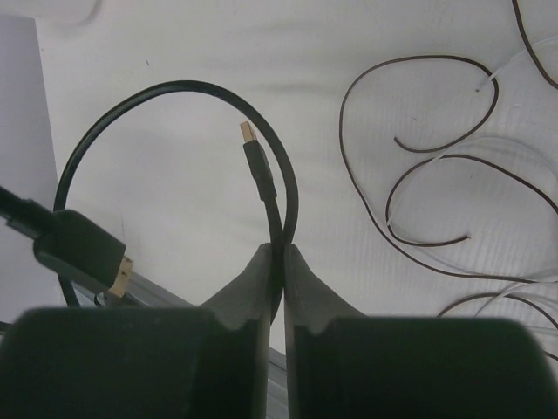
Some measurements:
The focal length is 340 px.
How far into the scene is the spot at pixel (319, 244), counting from the camera, in millimeters? Tell me briefly.
Estimated at 278 mm.
Find the difference in distance from the camera, the spot at pixel (65, 151) versus the spot at pixel (425, 271). (Unit: millimeters) Answer in a sentence.
The spot at pixel (65, 151) is 307 mm farther back.
How far is the spot at pixel (537, 190) from the spot at pixel (425, 271), in millimeters? Answer in a sentence.
My estimate is 82 mm.
What distance separates the spot at pixel (65, 151) from the spot at pixel (324, 281), in millimeters? Tell me briefly.
482 mm or so.
Is the spot at pixel (324, 281) less than 600 mm from the camera? Yes or no?
Yes.
which is deeper the spot at pixel (188, 211) or the spot at pixel (537, 190)
Answer in a sentence.
The spot at pixel (188, 211) is more distant.
